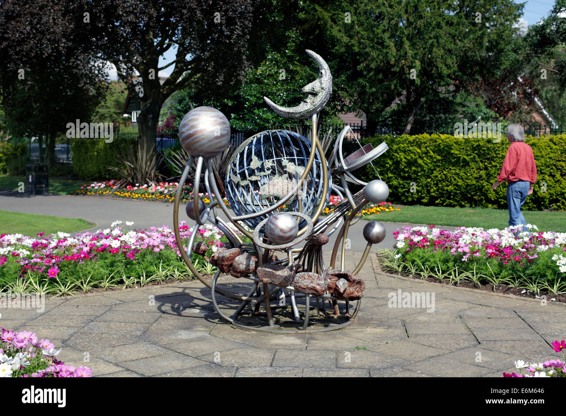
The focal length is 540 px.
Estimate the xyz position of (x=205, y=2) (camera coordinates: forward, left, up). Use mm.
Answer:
(15852, 2275, 6042)

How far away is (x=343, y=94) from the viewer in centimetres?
1741

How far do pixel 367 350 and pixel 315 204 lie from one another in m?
1.48

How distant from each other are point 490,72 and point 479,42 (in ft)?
5.65

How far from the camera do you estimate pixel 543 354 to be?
13.3 feet

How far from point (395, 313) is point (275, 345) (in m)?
1.55

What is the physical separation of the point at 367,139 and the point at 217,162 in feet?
41.5

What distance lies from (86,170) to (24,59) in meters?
8.03

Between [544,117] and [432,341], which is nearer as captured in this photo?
[432,341]

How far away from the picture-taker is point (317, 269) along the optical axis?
4980mm

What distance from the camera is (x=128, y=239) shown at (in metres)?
6.75

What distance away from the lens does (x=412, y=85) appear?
17328 mm

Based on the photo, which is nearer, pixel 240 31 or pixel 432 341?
pixel 432 341

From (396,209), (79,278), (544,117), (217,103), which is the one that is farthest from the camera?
(544,117)

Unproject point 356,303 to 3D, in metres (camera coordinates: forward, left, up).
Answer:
(5.60, -0.76, -0.99)

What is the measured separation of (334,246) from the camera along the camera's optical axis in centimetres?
524

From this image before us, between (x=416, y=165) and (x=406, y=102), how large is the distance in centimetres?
428

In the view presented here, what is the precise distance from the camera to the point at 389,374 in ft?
12.0

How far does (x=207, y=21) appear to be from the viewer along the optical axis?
54.7ft

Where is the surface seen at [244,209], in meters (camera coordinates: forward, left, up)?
(4.96, 0.35, -0.02)

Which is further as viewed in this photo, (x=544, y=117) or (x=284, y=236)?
(x=544, y=117)

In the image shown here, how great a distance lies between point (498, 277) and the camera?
6352 mm

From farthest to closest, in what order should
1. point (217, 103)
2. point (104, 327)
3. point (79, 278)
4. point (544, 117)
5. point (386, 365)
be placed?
point (544, 117), point (217, 103), point (79, 278), point (104, 327), point (386, 365)
